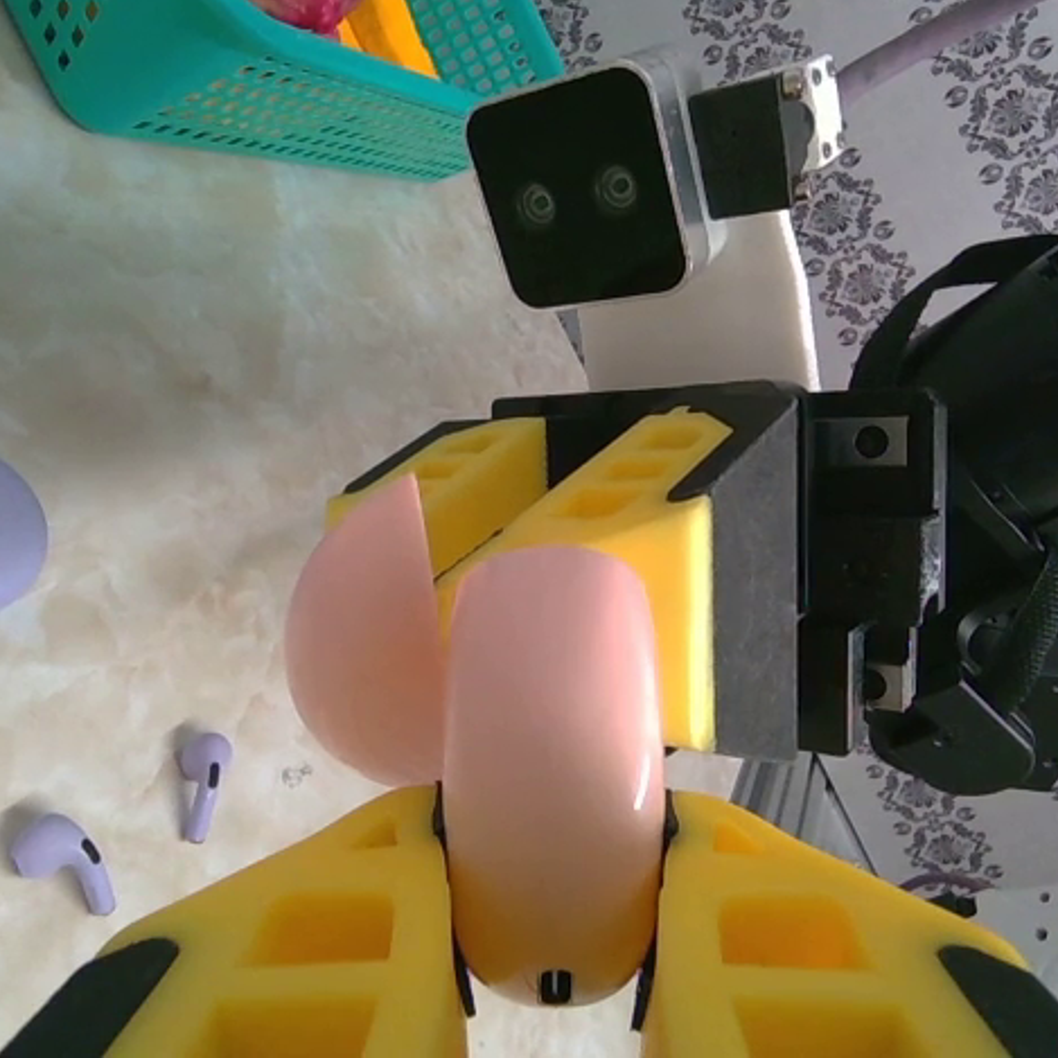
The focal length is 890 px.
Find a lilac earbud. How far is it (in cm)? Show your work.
Location: (50, 844)
Endpoints: (20, 833), (110, 881)
Size in pixels = √((110 - 20)² + (881 - 833)²) = 102 px
True size ≈ 2.6 cm
Depth = focal length × true size / size in pixels = 890 × 2.6 / 102 = 22.7 cm
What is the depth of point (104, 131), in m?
0.34
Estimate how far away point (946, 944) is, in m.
0.06
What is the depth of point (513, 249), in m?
0.18
